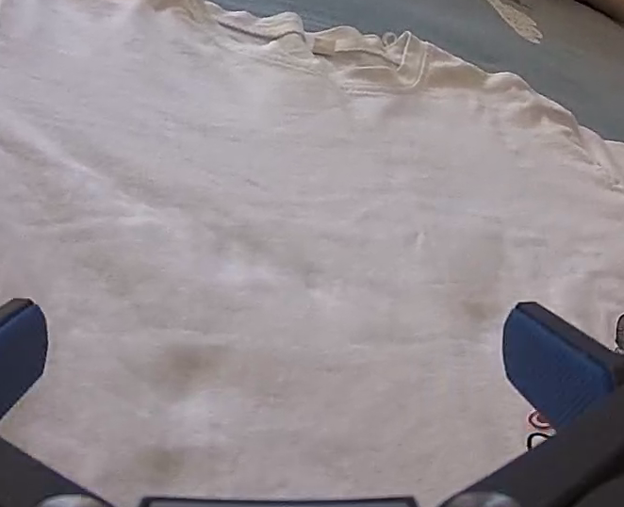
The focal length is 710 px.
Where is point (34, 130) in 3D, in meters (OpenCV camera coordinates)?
(-0.110, -0.046, 0.259)

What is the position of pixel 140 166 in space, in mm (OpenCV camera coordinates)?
(-69, -34, 277)

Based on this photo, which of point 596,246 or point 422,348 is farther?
point 596,246

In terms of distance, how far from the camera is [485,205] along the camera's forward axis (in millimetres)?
372

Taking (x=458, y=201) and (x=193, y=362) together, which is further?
(x=458, y=201)

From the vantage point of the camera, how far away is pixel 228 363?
223 millimetres

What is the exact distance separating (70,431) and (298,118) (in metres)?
0.228

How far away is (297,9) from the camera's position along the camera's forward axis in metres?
0.493

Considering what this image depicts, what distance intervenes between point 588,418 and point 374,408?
5.94 inches

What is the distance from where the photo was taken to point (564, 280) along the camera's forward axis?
34.4 cm

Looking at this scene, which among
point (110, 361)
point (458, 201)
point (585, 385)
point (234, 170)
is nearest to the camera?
point (585, 385)

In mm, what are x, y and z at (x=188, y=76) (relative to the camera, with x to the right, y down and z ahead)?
(-64, -91, 352)

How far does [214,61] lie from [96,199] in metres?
0.157

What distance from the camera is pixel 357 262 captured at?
11.44 inches

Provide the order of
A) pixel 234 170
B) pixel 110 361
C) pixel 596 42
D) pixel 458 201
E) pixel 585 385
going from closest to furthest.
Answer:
pixel 585 385
pixel 110 361
pixel 234 170
pixel 458 201
pixel 596 42

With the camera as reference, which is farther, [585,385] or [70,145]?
[70,145]

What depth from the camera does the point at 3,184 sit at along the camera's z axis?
22.7 centimetres

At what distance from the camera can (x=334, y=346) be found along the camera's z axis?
0.813 feet

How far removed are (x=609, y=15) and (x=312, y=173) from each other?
0.978m

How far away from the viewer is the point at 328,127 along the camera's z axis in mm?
368

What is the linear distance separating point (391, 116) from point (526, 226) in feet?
0.342

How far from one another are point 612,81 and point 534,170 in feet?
1.161

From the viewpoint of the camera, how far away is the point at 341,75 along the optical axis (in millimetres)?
428
